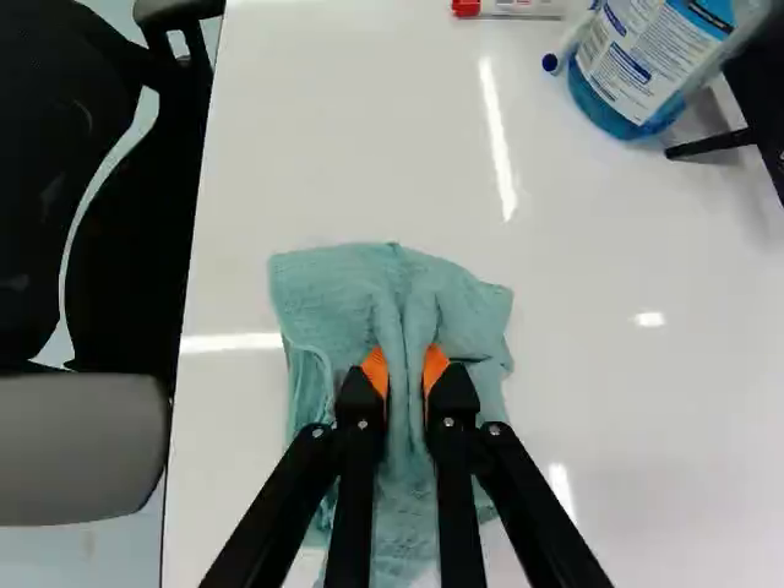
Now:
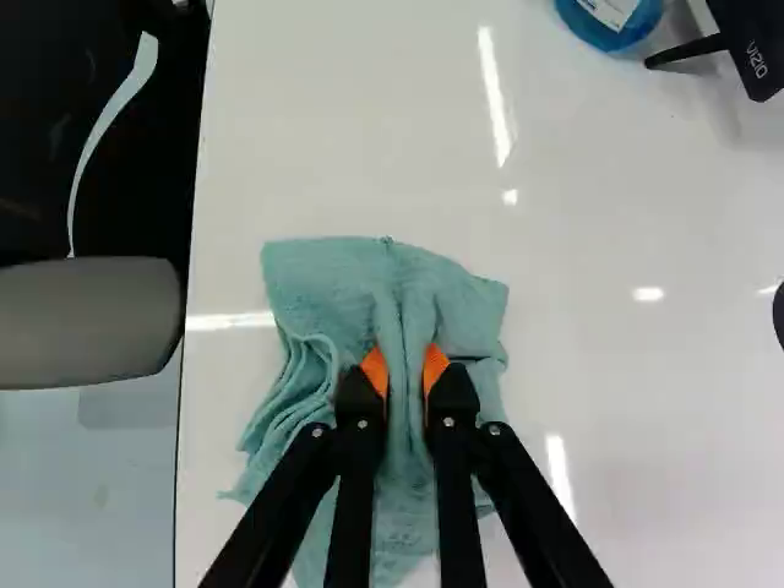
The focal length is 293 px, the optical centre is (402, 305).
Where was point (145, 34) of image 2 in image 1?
[145, 89]
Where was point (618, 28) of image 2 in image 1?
[639, 122]
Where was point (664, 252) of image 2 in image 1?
[692, 371]
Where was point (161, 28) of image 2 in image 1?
[162, 81]
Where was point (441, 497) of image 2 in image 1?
on the gripper
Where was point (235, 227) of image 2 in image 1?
[231, 341]
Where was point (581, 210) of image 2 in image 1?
[603, 322]
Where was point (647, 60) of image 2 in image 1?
[668, 150]
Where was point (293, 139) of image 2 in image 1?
[296, 239]
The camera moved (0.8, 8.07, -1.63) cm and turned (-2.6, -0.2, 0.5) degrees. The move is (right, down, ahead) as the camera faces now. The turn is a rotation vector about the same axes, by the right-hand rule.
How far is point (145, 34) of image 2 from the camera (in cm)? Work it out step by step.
In image 1: (145, 89)
Lens distortion: too large to triangulate
Depth ≈ 46.9 cm
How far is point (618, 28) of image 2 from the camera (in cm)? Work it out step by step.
In image 1: (639, 122)
Lens distortion: too large to triangulate
Depth ≈ 25.6 cm
